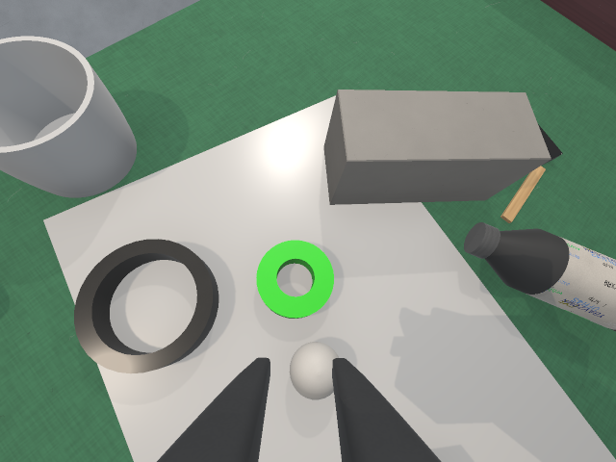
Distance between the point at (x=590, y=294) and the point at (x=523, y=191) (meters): 0.123
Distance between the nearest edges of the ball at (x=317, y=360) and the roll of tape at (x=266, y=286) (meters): 0.020
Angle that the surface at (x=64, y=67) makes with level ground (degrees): 89
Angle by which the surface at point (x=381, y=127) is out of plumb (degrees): 90
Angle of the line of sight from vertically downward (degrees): 19
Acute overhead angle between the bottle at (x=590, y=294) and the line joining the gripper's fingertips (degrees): 22
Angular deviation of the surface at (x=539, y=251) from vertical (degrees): 62
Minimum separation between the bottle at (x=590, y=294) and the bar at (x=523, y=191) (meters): 0.026
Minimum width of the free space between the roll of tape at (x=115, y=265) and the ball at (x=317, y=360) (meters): 0.070
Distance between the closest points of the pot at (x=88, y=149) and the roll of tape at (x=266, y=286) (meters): 0.155
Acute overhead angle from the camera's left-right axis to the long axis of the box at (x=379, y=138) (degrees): 4
